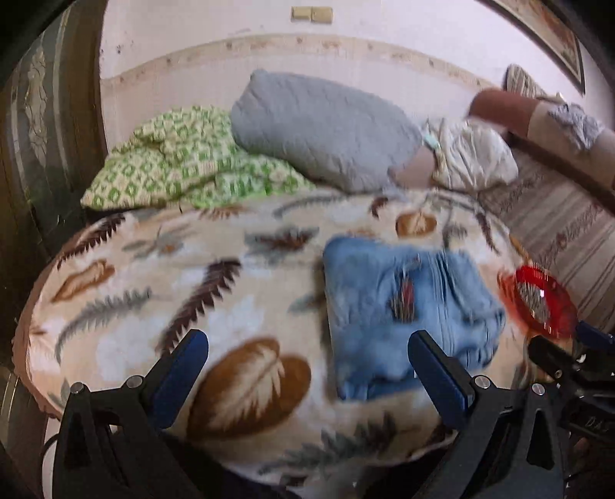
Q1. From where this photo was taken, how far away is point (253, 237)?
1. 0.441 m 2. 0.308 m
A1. 1

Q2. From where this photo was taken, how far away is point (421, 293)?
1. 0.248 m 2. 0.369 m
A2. 1

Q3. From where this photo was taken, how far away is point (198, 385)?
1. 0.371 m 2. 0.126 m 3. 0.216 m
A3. 3

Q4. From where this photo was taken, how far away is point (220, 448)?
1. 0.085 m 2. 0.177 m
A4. 2

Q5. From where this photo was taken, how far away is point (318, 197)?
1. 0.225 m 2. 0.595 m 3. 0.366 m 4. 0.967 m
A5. 2

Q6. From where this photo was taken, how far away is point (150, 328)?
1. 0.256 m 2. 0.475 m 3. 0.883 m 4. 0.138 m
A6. 1

